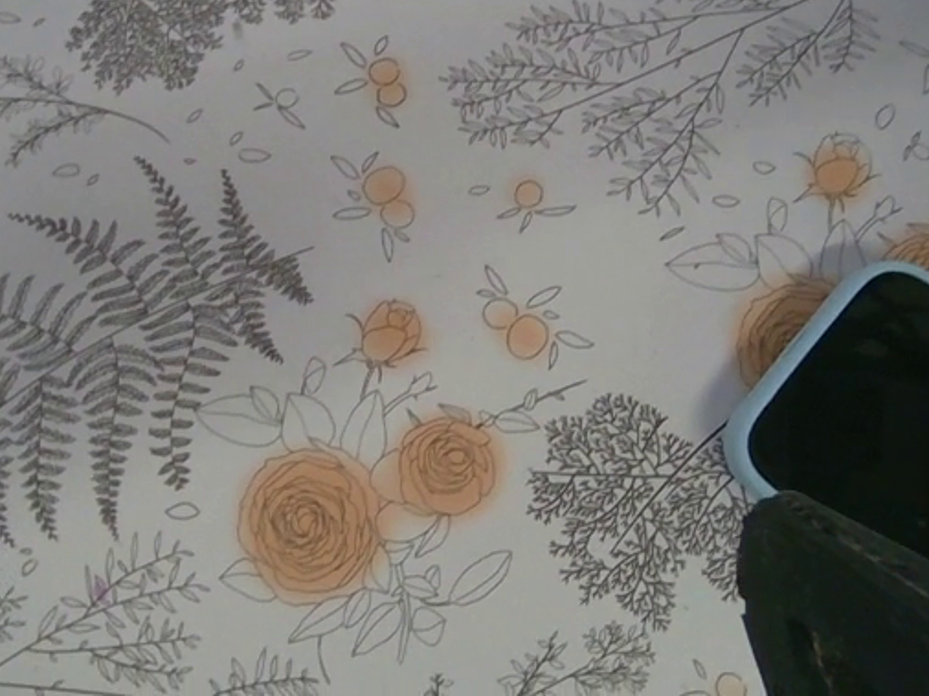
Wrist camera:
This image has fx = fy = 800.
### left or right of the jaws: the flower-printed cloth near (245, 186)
Left.

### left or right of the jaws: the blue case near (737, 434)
Right.

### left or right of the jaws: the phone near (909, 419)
Right.

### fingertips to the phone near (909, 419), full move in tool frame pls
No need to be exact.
Right by 142 mm, then down by 53 mm, then forward by 96 mm.

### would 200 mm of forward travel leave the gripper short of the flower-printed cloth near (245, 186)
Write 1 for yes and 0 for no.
0

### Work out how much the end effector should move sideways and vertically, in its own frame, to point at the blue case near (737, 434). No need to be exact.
Right by 99 mm, then down by 59 mm.

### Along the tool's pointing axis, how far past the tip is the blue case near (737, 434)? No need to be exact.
98 mm.

